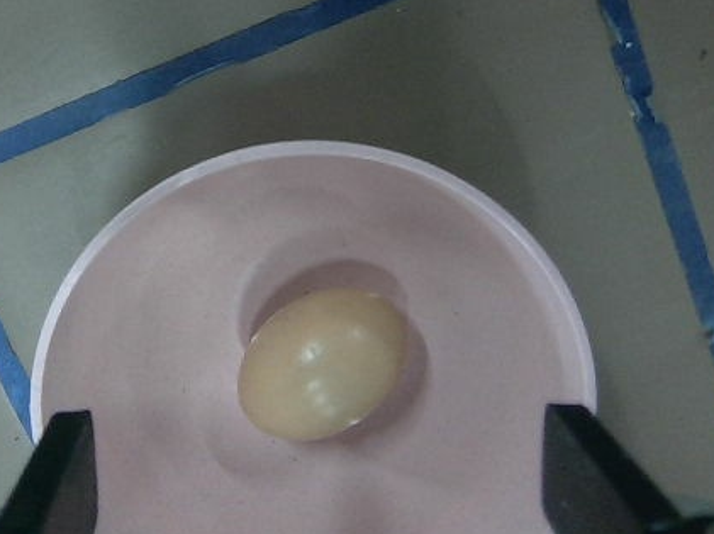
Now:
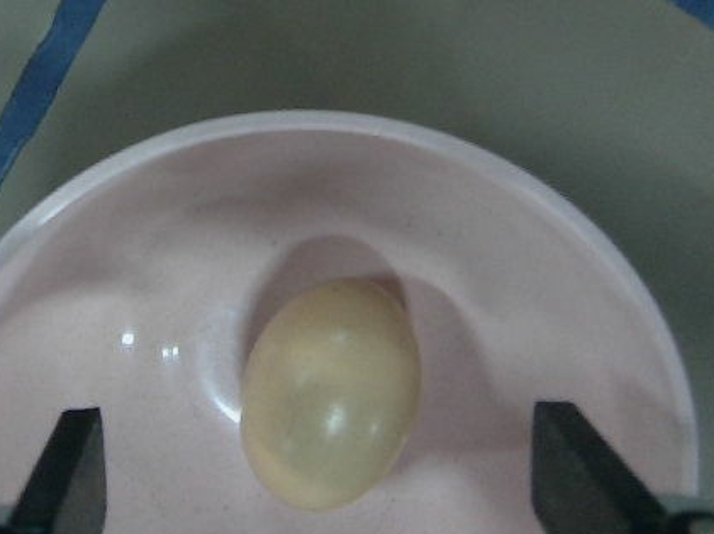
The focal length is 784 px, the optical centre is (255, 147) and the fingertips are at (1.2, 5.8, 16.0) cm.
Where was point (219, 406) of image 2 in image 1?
[226, 320]
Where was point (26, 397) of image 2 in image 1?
[133, 245]
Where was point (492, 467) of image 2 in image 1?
[377, 479]
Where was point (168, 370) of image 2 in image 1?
[213, 274]
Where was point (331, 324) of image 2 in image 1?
[355, 321]
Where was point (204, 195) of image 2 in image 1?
[336, 187]
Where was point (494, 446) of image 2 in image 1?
[387, 466]
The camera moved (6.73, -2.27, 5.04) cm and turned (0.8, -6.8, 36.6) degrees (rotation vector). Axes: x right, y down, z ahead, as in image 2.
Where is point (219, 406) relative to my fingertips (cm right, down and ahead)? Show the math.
In image 1: (226, 320)
Lens distortion: small
Corrected for the turn = (226, 320) rotated by (-0.8, 6.8, -36.6) degrees = (427, 287)
Disparity in x = 427 - 219 = 208 px
Pixels from centre = 427 - 255 = 172 px
Depth = (focal length × move right - pixels from centre × move ahead) / disparity = (784 × 6.73 - 172 × 5.04) / 208 = (5276.32 - 866.88) / 208 = 4409.44 / 208 = 21.2 cm
Right of the camera = (x - centre x) × depth / focal length = (219 - 255) × 21.2 / 784 = -1.0 cm
Down from the camera = (y - centre y) × depth / focal length = (406 - 147) × 21.2 / 784 = 7.0 cm
Offset = (right, down, depth) - fingertips = (-1.0, 7.0, 21.2) - (1.2, 5.8, 16.0) = (-2.2, 1.2, 5.2) cm
Would the fingertips close on that exact spot? no
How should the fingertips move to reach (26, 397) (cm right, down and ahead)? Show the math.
In image 1: (133, 245)
Lens distortion: small
Corrected for the turn = (133, 245) rotated by (-0.8, 6.8, -36.6) degrees = (306, 279)
Disparity in x = 306 - 26 = 280 px
Pixels from centre = 306 - 255 = 51 px
Depth = (focal length × move right - pixels from centre × move ahead) / disparity = (784 × 6.73 - 51 × 5.04) / 280 = (5276.32 - 257.04) / 280 = 5019.28 / 280 = 17.9 cm
Right of the camera = (x - centre x) × depth / focal length = (26 - 255) × 17.9 / 784 = -5.2 cm
Down from the camera = (y - centre y) × depth / focal length = (397 - 147) × 17.9 / 784 = 5.7 cm
Offset = (right, down, depth) - fingertips = (-5.2, 5.7, 17.9) - (1.2, 5.8, 16.0) = (-6.4, -0.1, 1.9) cm
Would the fingertips close on that exact spot? no
